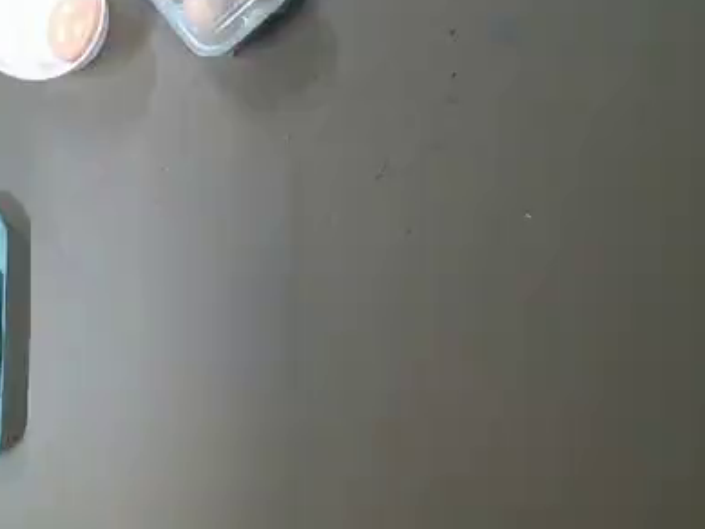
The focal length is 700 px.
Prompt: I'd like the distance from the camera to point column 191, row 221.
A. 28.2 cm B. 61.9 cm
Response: B. 61.9 cm

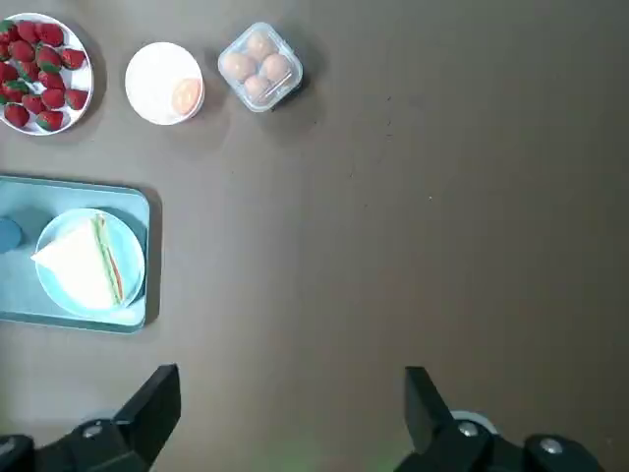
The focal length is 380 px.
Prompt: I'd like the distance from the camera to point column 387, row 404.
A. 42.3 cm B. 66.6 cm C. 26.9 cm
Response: B. 66.6 cm

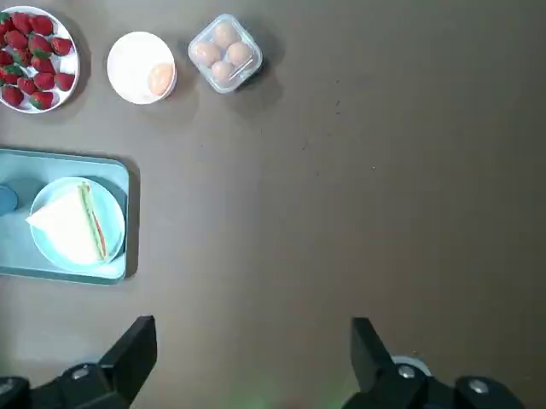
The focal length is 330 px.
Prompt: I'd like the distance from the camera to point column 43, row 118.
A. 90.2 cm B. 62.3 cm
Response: B. 62.3 cm

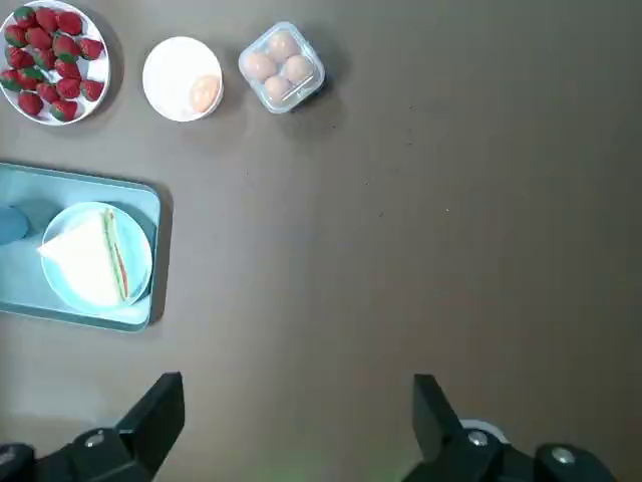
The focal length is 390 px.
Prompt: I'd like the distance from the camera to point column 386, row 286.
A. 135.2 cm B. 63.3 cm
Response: B. 63.3 cm

